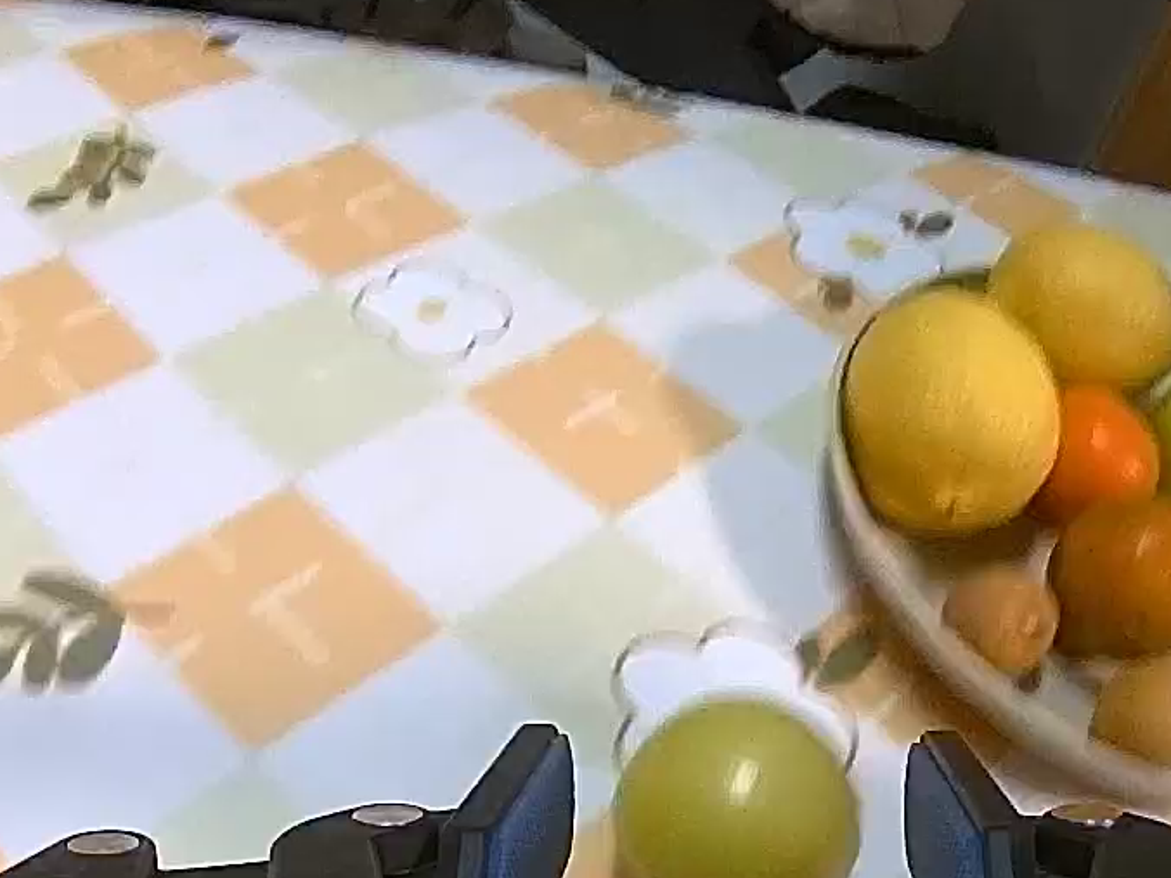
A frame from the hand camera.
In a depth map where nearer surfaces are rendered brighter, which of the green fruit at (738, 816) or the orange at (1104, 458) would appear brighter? the green fruit
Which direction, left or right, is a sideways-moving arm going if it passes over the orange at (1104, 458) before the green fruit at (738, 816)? left
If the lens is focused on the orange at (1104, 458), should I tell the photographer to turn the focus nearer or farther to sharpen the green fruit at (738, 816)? nearer
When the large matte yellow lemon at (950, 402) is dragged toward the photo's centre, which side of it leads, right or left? left
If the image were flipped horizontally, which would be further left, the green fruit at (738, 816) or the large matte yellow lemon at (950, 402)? the large matte yellow lemon
